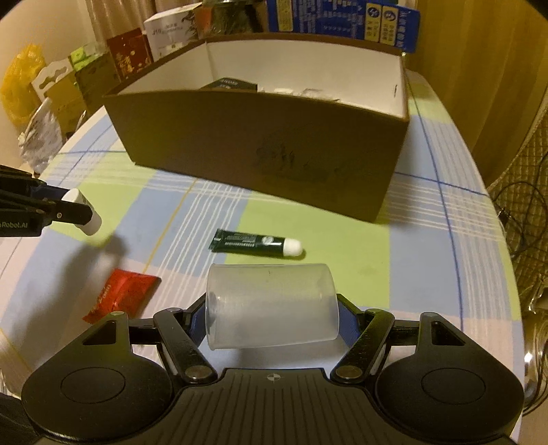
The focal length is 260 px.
To swap the red snack packet at [126, 289] and the translucent plastic cup at [261, 305], which way should someone at the camera slide the translucent plastic cup at [261, 305], right or left?
[1] right [2] left

2

Which side of the red snack packet at [126, 289], right or left, should a spoon go if it must sit between the red snack packet at [126, 289] and the translucent plastic cup at [261, 305] in the picture?
[1] right [2] left

1

Suppose we store range-from-camera for the red snack packet at [126, 289] and the translucent plastic cup at [261, 305]. Which gets the maximum of the two ranges, the translucent plastic cup at [261, 305] or the red snack packet at [126, 289]?
[1] the red snack packet [2] the translucent plastic cup

1

If the translucent plastic cup at [261, 305] and the large brown box at [329, 155] were each laid flat in a case, which would need the longer case, the large brown box at [329, 155] or the translucent plastic cup at [261, 305]?
[1] the translucent plastic cup [2] the large brown box

2

If a sensor reports each object's distance from the lens in meters, which reading would be lower, the translucent plastic cup at [261, 305] or the red snack packet at [126, 289]?
[1] the red snack packet [2] the translucent plastic cup

2

